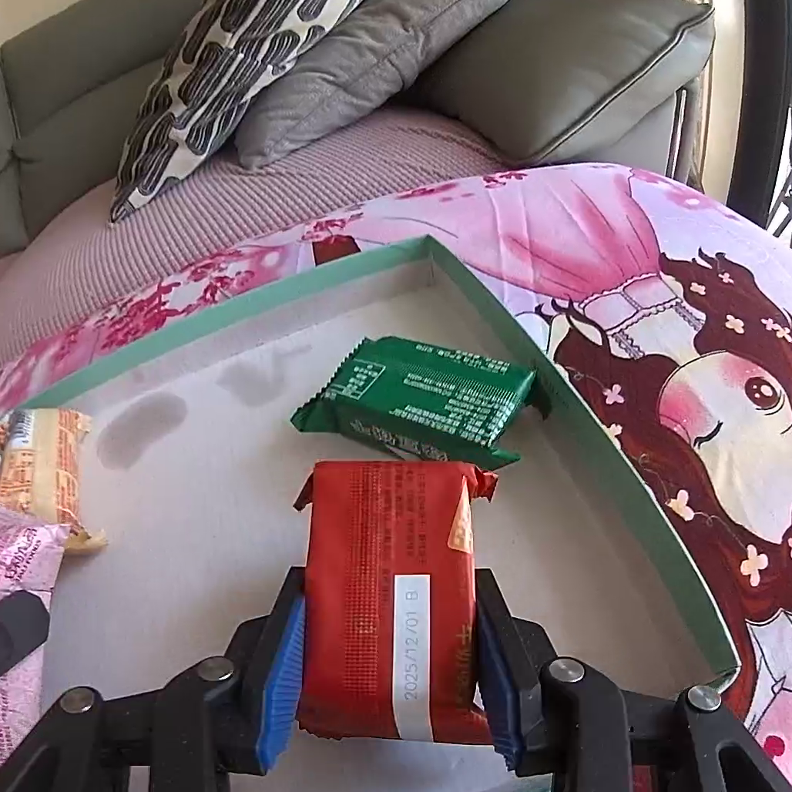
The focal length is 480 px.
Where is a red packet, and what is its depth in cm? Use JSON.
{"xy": [390, 546], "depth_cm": 10.9}
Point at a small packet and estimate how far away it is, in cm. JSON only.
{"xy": [404, 397], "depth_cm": 15.9}
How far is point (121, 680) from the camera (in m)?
0.141
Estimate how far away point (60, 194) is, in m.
0.648
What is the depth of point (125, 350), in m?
0.218
